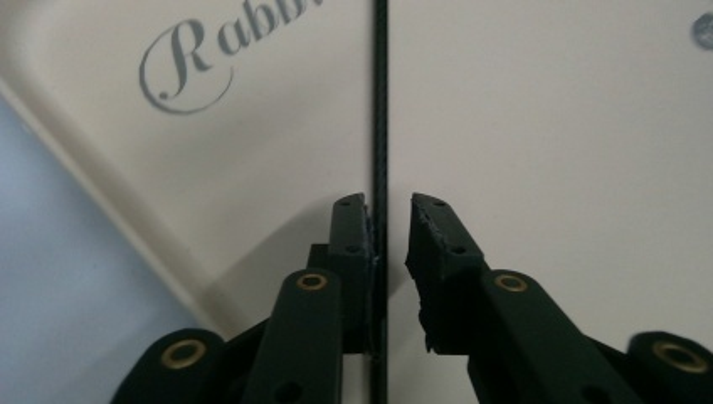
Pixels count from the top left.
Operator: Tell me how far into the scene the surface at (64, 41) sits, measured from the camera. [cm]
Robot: 12 cm
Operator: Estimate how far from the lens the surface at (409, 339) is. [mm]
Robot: 102 mm
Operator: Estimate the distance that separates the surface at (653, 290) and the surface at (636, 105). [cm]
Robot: 8 cm
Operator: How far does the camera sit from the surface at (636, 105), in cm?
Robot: 17 cm
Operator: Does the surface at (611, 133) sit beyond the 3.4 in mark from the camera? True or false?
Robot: true
